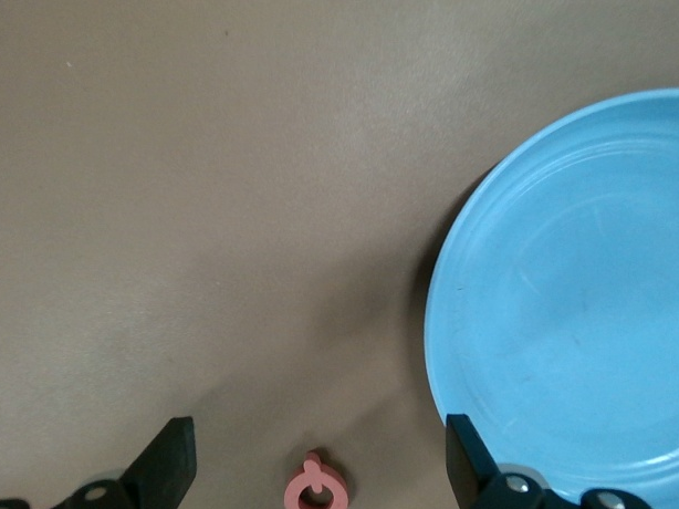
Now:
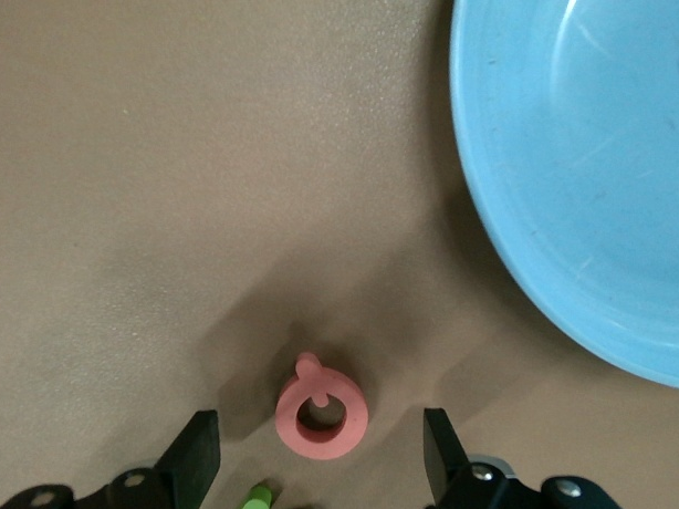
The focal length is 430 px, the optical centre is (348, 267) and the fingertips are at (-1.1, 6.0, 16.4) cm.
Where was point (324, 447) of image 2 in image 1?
out of view
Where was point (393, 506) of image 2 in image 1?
out of view
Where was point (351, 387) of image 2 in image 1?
[339, 483]
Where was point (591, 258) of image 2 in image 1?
[515, 419]
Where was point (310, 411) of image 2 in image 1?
[309, 493]
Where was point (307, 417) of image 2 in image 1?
[306, 496]
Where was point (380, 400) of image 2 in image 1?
[358, 494]
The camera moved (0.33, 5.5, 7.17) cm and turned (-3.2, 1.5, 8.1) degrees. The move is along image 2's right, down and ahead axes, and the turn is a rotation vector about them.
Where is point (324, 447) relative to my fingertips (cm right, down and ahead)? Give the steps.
In image 1: out of view, so can't triangulate
Estimated depth ~ 15.4 cm
Right of the camera = (x - centre x) * depth / focal length = (324 - 348) * 15.4 / 430 = -0.9 cm
Down from the camera = (y - centre y) * depth / focal length = (447 - 267) * 15.4 / 430 = 6.4 cm
Offset = (right, down, depth) - fingertips = (-0.9, 6.4, 15.4) - (-1.1, 6.0, 16.4) = (0.2, 0.4, -1.0) cm
Between the fingers? yes
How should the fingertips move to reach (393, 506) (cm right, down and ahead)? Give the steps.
In image 1: out of view, so can't triangulate
Estimated depth ~ 16.7 cm
Right of the camera = (x - centre x) * depth / focal length = (393 - 348) * 16.7 / 430 = 1.7 cm
Down from the camera = (y - centre y) * depth / focal length = (506 - 267) * 16.7 / 430 = 9.3 cm
Offset = (right, down, depth) - fingertips = (1.7, 9.3, 16.7) - (-1.1, 6.0, 16.4) = (2.8, 3.3, 0.3) cm
Between the fingers? no
